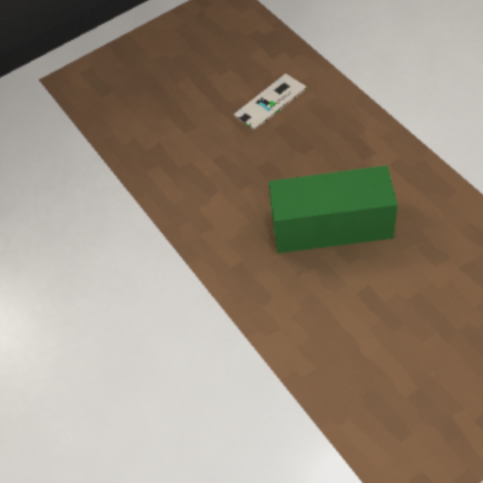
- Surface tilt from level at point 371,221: 90 deg
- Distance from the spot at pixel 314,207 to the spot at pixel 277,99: 21.1 cm
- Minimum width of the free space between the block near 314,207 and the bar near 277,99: 12.3 cm
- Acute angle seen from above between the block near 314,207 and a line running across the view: 5 deg
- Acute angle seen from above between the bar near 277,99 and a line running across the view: 44 deg
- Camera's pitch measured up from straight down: 35 deg
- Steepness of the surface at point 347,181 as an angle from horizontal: 0 deg
